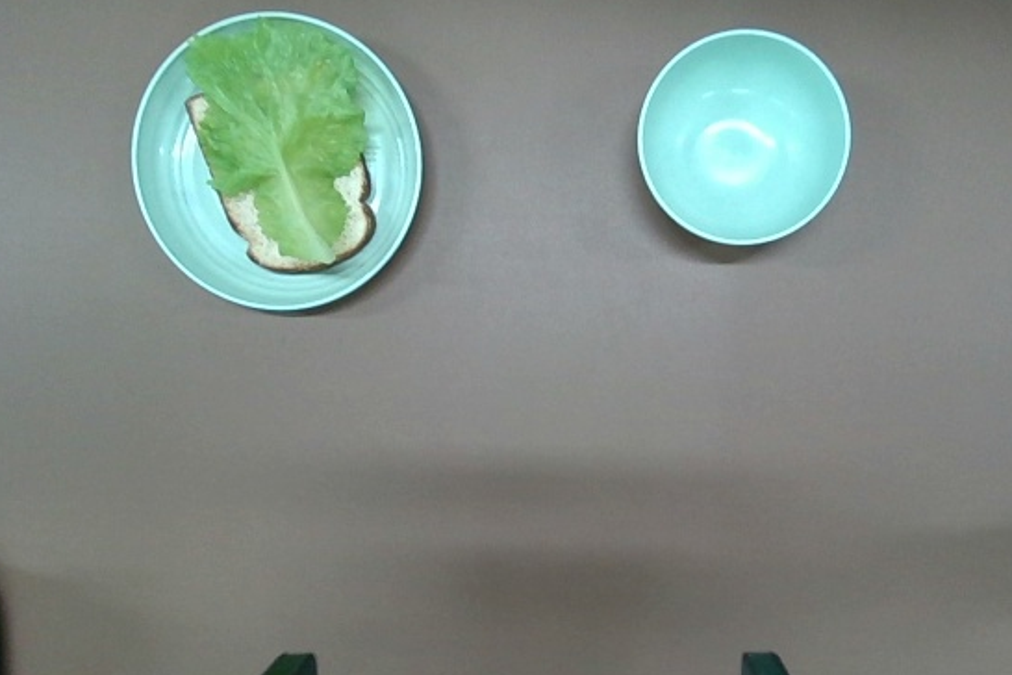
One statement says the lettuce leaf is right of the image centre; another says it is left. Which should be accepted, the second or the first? The second
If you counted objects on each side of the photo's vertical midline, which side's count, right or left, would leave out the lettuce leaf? Right
